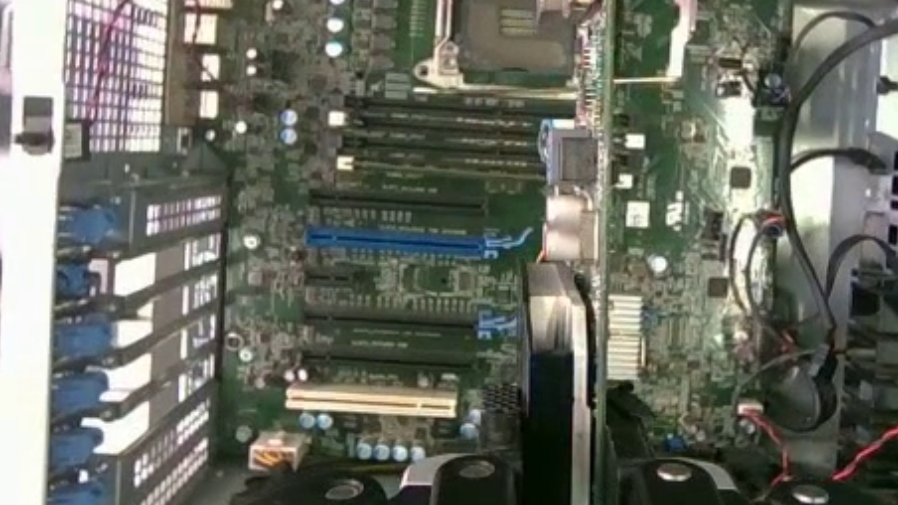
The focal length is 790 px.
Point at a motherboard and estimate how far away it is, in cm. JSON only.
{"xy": [392, 84], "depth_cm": 40.0}
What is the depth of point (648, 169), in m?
0.41
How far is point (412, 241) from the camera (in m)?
0.40
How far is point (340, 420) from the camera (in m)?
0.40
